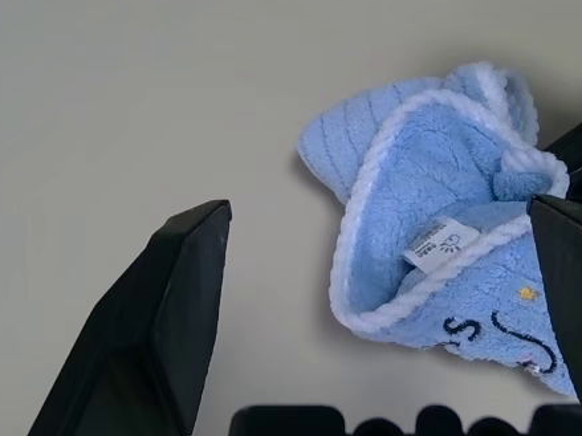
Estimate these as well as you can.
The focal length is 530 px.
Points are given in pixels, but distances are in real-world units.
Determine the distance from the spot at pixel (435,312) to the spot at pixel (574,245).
Around 11.7 centimeters
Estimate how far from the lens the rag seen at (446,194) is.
Around 23.2 centimeters
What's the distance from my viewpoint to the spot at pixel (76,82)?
Around 33.0 centimeters
